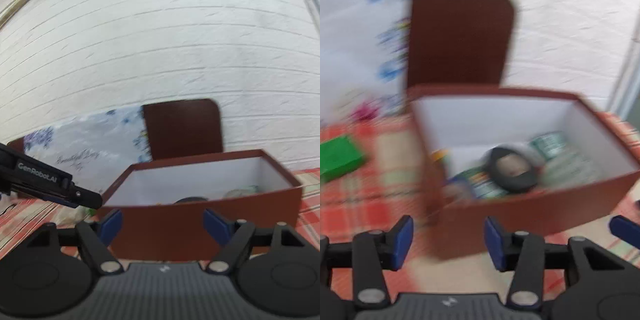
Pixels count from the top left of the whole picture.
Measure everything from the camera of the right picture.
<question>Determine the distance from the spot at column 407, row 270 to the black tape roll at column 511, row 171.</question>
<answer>17.7 centimetres</answer>
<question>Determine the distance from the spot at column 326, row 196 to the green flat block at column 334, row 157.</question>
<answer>5.4 centimetres</answer>
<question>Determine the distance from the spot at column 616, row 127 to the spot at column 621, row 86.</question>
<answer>21.8 centimetres</answer>
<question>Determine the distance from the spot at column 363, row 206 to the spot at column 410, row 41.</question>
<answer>26.7 centimetres</answer>
